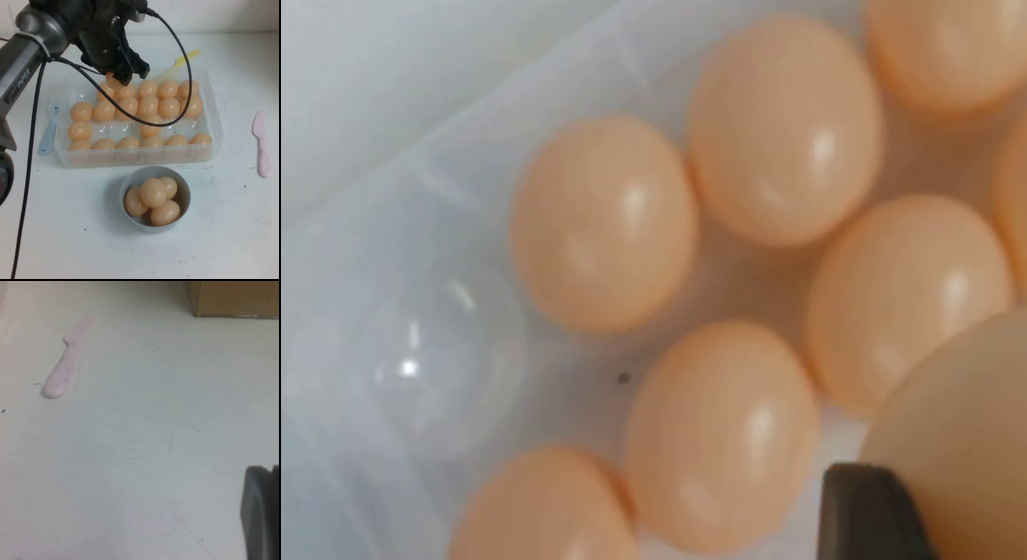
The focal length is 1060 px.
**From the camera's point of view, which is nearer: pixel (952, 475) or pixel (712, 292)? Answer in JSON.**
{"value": "pixel (952, 475)"}

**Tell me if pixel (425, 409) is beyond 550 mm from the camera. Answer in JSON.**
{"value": false}

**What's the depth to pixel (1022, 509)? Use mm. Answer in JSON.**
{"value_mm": 111}

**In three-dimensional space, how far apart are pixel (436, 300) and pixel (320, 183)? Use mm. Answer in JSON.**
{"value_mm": 50}

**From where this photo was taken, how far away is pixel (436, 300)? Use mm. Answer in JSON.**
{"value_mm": 287}

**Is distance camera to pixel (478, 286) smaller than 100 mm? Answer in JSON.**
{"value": false}

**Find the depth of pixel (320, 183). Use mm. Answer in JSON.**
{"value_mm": 302}

